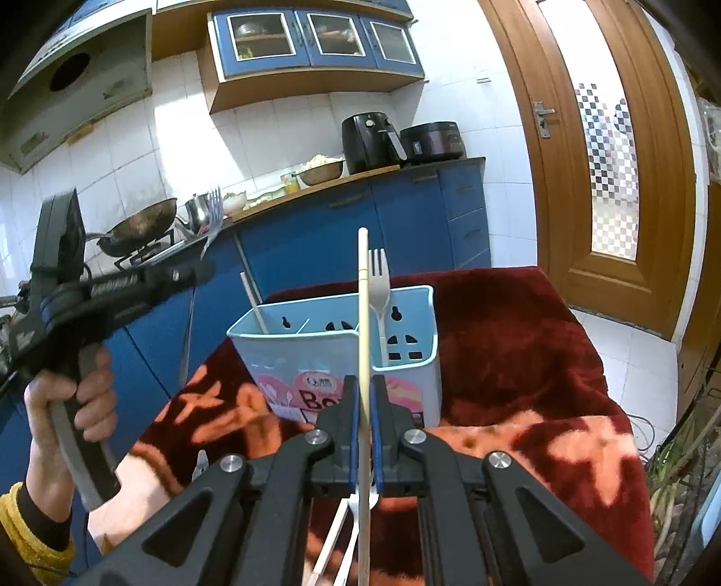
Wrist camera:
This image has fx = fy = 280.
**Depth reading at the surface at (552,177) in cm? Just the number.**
94.5

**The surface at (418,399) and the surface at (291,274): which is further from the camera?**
surface at (291,274)

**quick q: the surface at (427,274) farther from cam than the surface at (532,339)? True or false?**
True

